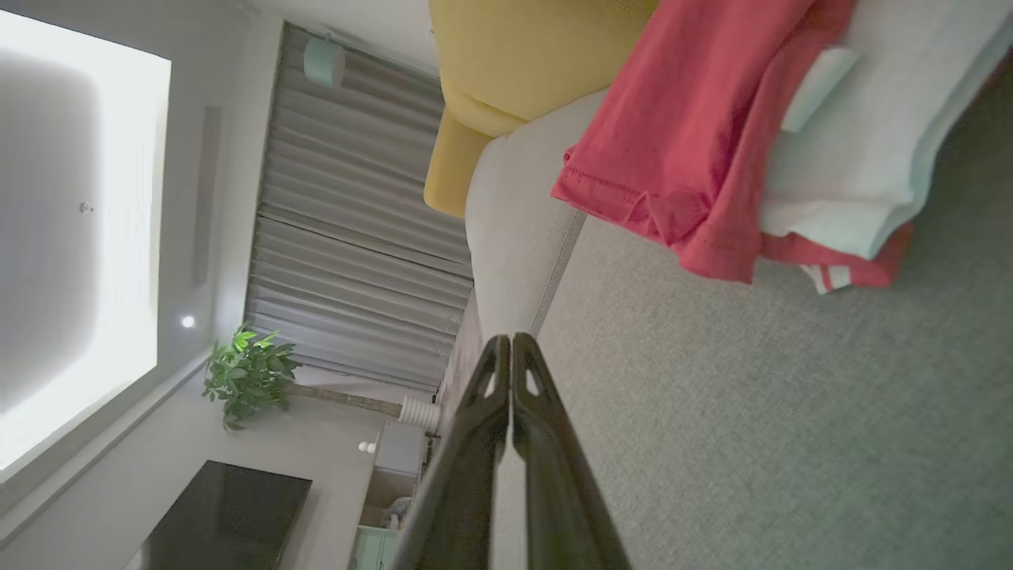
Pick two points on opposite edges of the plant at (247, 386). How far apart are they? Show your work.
True span ≈ 72.8 cm
Endpoints: (235, 429), (262, 339)
Span in pixels = sqrt((262 - 235)^2 + (429 - 339)^2) = 94 px
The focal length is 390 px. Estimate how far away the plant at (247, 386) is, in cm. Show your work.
Depth = focal length * true span / span in pixels = 390 * 72.8 / 94 = 302.0 cm
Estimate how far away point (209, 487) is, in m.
2.408
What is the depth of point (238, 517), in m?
2.292
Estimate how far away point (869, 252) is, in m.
0.103
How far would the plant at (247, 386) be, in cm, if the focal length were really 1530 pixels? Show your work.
Depth = focal length * true span / span in pixels = 1530 * 72.8 / 94 = 1184.9 cm
